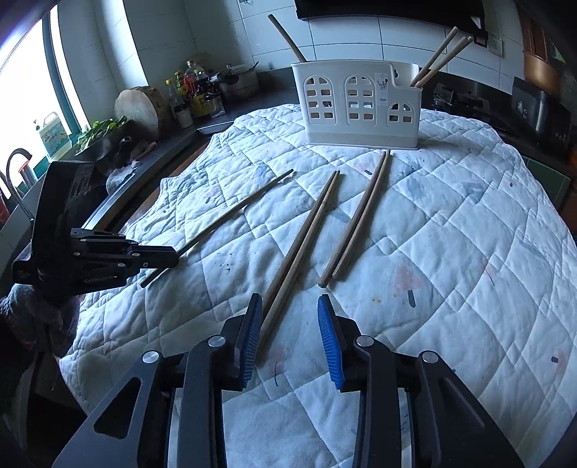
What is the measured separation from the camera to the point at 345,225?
0.21 meters

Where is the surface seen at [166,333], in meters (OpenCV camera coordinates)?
(-0.110, 0.081, 0.169)

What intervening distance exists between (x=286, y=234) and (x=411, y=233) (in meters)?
0.12

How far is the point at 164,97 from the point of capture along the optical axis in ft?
2.46

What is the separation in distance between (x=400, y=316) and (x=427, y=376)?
0.09m

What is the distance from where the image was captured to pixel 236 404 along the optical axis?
12.2 cm

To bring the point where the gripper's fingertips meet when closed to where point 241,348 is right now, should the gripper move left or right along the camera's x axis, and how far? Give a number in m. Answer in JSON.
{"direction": "left", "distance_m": 0.018}

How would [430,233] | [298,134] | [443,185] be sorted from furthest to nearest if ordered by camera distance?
[298,134] → [443,185] → [430,233]

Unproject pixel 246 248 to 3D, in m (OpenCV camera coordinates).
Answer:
(-0.041, 0.004, 0.215)

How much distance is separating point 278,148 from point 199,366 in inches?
14.22

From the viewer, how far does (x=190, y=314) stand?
0.583 feet

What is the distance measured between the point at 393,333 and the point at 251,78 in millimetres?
1126

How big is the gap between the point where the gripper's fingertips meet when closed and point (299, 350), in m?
0.04

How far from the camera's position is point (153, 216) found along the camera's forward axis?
1.012 ft

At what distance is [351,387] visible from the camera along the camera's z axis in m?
0.07

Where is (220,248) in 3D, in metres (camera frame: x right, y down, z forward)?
(-0.070, 0.003, 0.224)

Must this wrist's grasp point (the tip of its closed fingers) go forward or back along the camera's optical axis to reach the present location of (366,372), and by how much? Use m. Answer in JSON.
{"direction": "back", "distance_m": 0.063}

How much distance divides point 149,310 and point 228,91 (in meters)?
1.00

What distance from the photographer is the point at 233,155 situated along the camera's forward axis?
1.259 ft

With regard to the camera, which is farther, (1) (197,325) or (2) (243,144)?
(2) (243,144)

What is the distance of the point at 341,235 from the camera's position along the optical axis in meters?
0.20

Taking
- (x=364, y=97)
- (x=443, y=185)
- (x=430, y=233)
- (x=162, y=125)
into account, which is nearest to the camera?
(x=430, y=233)

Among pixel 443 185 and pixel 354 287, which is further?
pixel 443 185

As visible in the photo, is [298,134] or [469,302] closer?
[469,302]

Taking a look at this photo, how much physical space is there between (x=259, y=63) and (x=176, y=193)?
40.21 inches

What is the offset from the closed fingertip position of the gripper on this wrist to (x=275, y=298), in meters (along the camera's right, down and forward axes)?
(-0.011, 0.006, 0.042)

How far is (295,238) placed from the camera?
0.679ft
